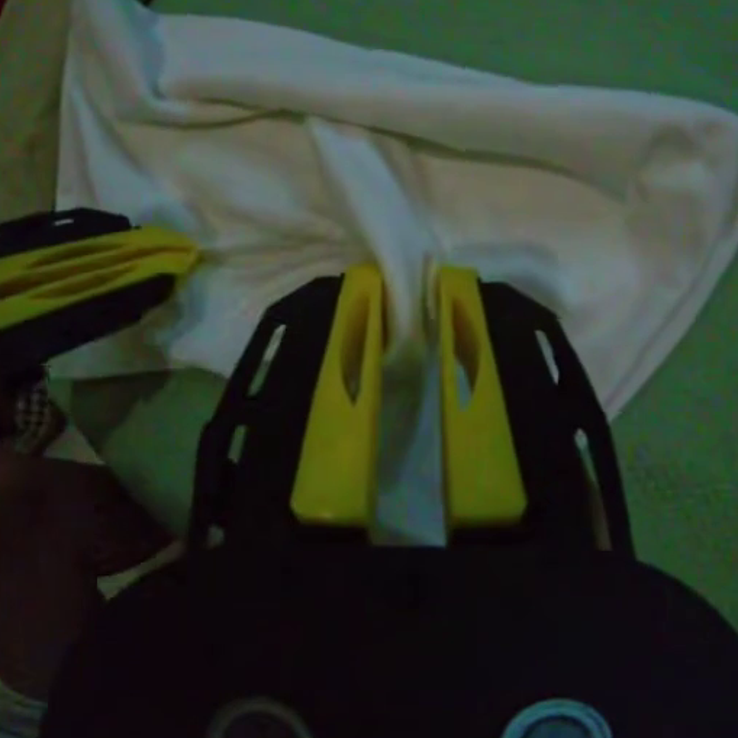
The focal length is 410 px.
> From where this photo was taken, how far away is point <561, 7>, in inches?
8.7 inches
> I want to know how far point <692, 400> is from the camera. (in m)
0.229 metres
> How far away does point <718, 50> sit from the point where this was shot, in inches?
7.2 inches
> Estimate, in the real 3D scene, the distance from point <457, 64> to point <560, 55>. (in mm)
86 millimetres
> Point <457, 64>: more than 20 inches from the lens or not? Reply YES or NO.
NO
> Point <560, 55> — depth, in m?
0.231 metres
